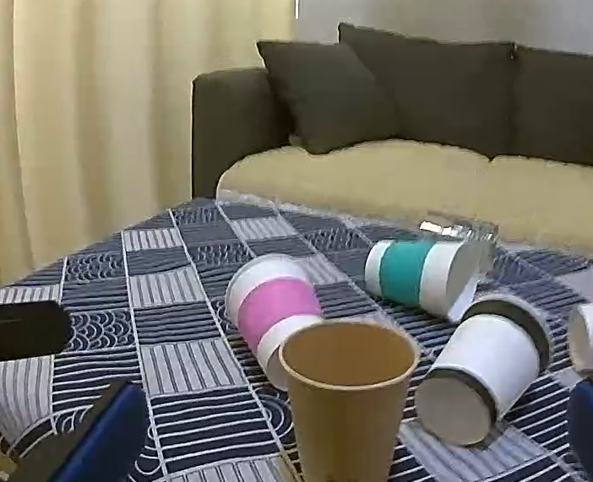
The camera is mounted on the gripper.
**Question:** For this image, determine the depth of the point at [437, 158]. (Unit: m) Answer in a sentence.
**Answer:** From the viewpoint of this photo, the point at [437, 158] is 1.24 m away.

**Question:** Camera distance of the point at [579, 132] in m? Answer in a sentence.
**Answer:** In camera coordinates, the point at [579, 132] has a depth of 1.24 m.

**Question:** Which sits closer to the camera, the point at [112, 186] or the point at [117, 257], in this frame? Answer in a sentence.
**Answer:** The point at [112, 186] and the point at [117, 257] differ in depth, and the closer of them is the point at [117, 257].

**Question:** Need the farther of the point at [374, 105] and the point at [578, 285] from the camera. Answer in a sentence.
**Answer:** In terms of distance to the camera, between the point at [374, 105] and the point at [578, 285] the larger belongs to the point at [374, 105].

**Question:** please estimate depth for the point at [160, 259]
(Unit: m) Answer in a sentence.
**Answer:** The photo places the point at [160, 259] at a depth of 0.59 m.

